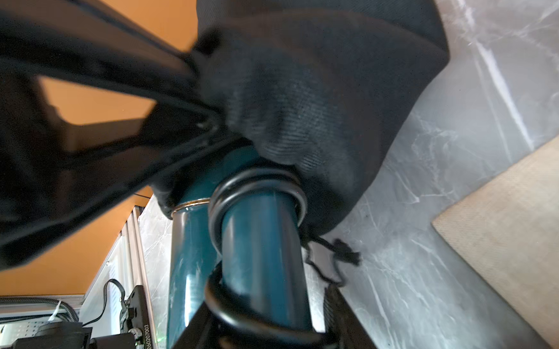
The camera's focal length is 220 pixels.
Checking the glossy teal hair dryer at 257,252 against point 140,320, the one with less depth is the glossy teal hair dryer at 257,252.
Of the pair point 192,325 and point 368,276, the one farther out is point 368,276.
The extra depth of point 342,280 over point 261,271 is 0.108 m.
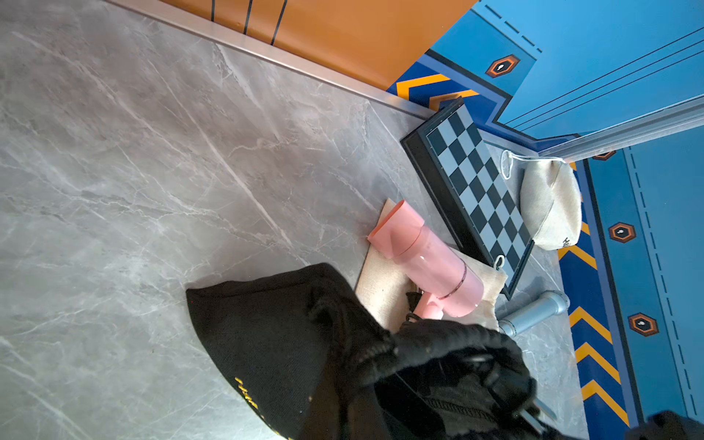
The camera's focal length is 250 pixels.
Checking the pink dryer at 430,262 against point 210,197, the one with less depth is point 210,197.
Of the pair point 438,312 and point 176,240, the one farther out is point 438,312.
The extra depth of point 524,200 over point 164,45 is 0.303 m.
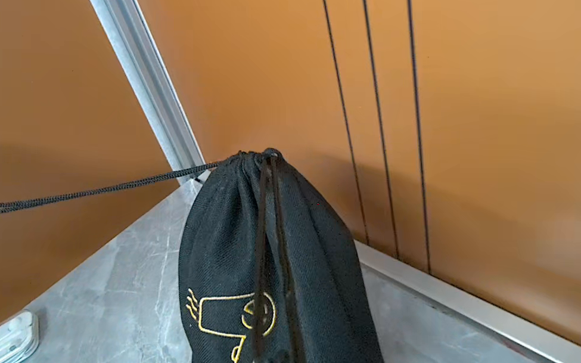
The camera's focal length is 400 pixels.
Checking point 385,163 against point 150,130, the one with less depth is point 385,163.
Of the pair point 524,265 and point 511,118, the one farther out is point 524,265.
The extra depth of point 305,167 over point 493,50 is 0.213 m.
